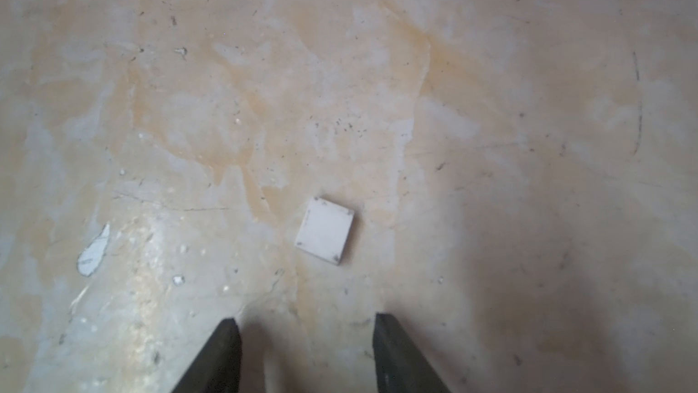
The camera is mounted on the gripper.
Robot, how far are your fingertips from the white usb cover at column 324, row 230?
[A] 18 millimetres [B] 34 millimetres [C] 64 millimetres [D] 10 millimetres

B

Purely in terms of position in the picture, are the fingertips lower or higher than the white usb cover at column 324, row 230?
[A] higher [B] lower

B

